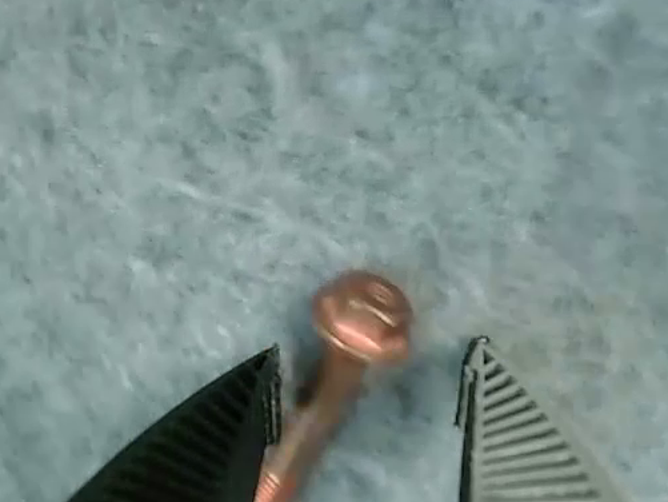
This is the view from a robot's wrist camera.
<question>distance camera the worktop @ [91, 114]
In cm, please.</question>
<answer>approximately 10.5 cm</answer>
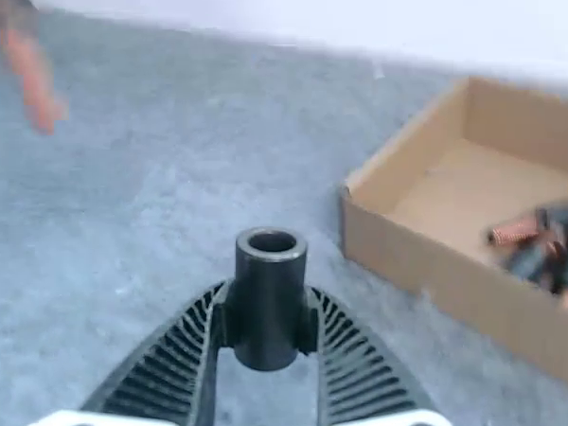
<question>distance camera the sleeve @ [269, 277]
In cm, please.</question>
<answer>approximately 10.7 cm</answer>
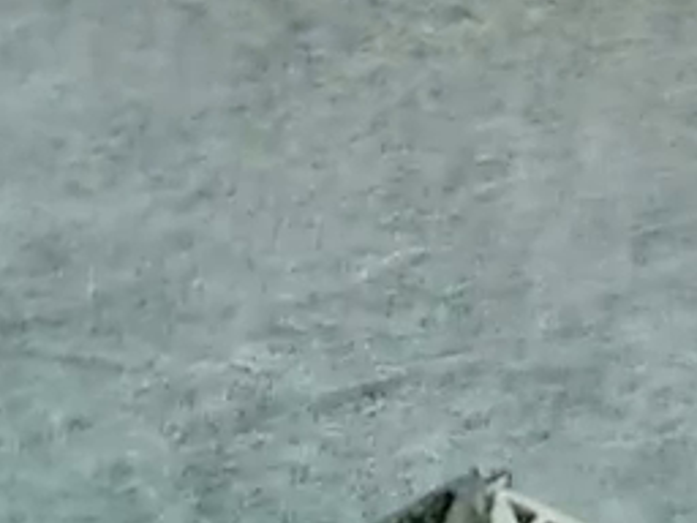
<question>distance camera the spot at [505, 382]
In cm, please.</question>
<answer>approximately 21.0 cm</answer>
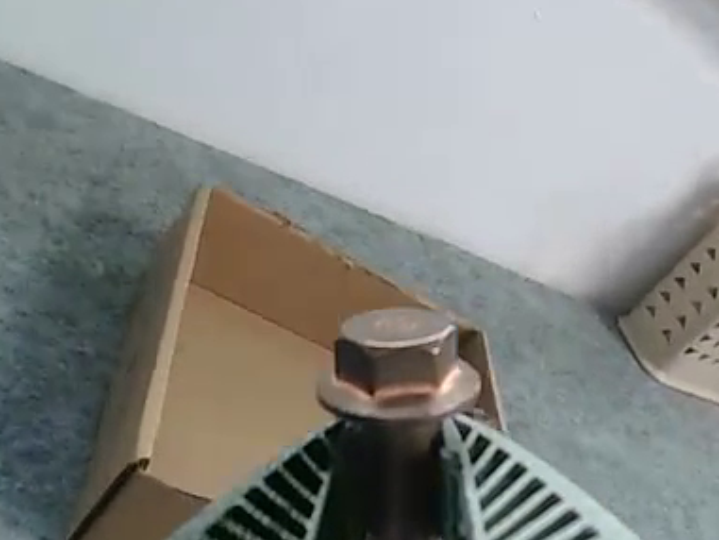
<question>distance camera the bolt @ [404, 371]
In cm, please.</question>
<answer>approximately 11.1 cm</answer>
